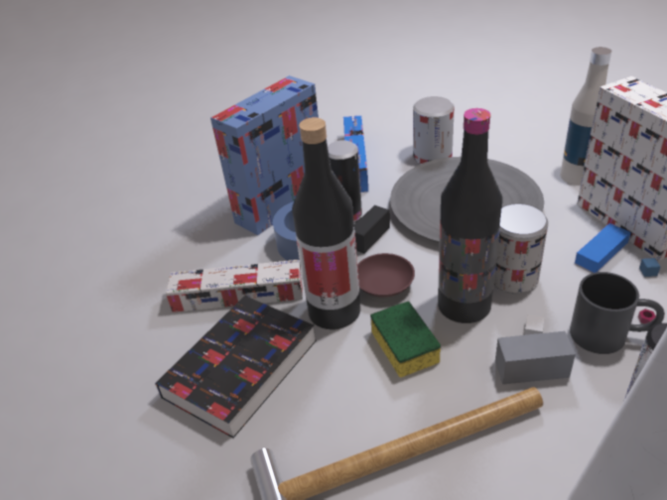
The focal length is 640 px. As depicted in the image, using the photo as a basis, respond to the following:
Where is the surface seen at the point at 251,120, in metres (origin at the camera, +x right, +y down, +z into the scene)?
(-0.122, -0.193, 0.953)

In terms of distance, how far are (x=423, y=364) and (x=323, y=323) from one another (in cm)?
15.5

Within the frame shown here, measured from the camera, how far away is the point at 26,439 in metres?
0.791

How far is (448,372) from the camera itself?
0.813m

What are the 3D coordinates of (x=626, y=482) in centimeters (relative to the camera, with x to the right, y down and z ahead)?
(15.9, 12.6, 34.0)

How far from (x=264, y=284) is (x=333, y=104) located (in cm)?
62.0

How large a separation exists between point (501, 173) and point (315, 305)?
1.525 feet

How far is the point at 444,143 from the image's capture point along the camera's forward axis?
1149 millimetres

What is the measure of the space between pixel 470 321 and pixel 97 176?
0.791m

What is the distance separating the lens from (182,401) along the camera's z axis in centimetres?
79.3

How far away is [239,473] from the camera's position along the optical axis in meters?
0.729

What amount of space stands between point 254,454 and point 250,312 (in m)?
0.221

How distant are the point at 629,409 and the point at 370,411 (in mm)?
484

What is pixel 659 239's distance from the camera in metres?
0.917

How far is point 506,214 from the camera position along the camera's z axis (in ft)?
2.872

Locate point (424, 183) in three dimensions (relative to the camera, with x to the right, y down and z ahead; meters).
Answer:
(0.162, -0.119, 1.128)

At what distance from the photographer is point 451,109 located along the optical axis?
1.121 m

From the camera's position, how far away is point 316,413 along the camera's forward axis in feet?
2.570
